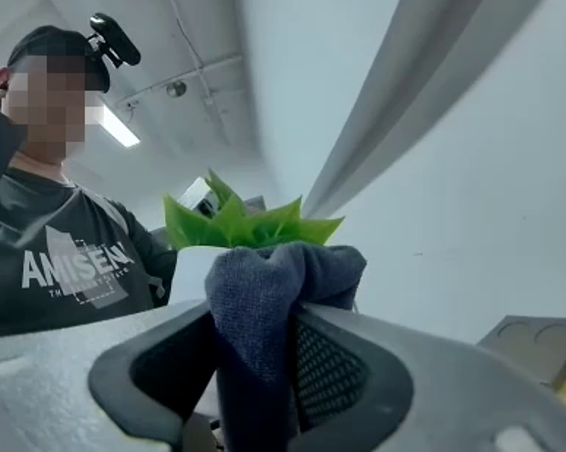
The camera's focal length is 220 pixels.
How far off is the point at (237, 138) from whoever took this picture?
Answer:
3.113 m
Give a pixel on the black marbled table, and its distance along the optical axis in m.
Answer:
Not in view
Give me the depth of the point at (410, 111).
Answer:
0.566 m
